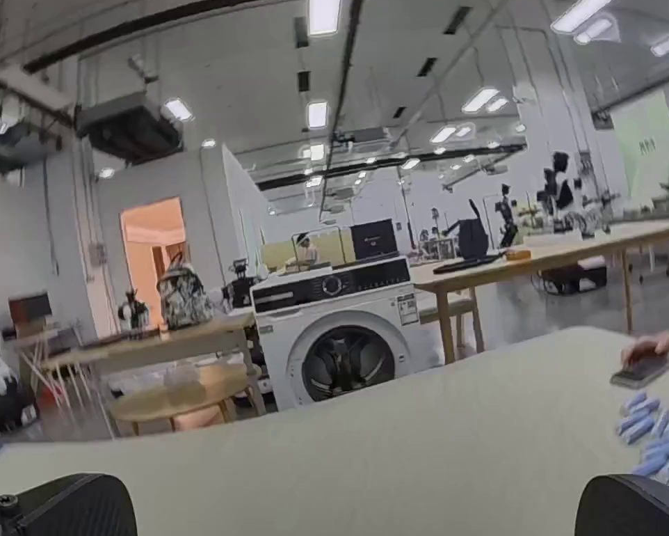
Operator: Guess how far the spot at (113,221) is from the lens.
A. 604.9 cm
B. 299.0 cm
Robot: A
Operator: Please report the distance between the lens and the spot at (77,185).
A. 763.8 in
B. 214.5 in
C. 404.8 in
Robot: B
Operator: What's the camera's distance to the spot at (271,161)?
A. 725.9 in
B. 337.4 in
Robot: B
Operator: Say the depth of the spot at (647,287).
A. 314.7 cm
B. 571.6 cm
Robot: A
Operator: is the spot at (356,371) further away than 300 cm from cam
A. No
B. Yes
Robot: A
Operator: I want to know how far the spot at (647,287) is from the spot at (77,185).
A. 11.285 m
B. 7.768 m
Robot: B
